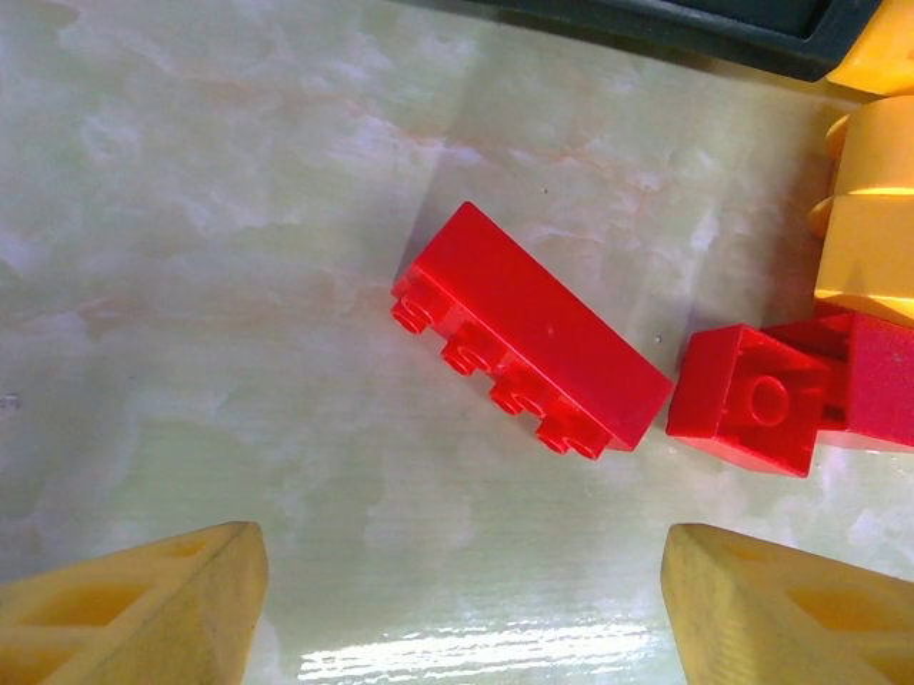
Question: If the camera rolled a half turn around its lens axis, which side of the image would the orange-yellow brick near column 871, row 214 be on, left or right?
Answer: left

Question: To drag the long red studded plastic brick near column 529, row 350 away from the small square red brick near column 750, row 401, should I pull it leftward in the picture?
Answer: yes

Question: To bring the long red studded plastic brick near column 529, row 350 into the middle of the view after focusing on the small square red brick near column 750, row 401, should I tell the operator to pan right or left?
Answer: left

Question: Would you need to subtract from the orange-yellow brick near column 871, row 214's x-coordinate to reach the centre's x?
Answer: yes

